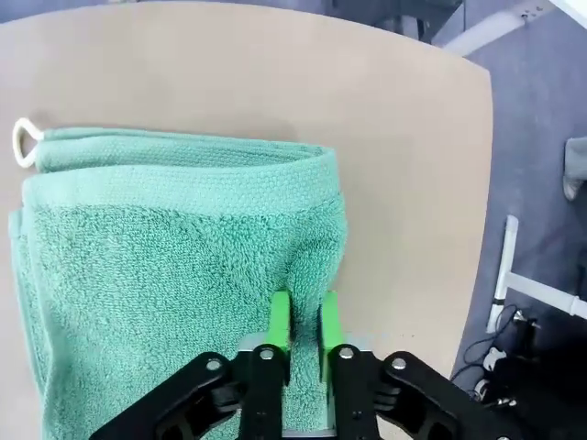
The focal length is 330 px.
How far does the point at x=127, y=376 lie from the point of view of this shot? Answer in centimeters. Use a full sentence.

The z-distance from the camera to the point at x=127, y=376 is 14.4 centimeters.

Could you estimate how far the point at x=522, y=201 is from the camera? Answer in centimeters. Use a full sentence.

From the viewpoint of this photo, the point at x=522, y=201 is 120.9 centimeters away.

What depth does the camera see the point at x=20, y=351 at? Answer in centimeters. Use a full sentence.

The z-distance from the camera to the point at x=20, y=351 is 15.8 centimeters.

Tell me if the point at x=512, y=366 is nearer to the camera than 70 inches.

Yep.

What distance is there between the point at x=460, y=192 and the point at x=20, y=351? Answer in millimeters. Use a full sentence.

The estimated distance from the point at x=20, y=351 to the point at x=460, y=192 is 309 millimeters.

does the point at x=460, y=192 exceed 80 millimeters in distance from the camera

Yep.

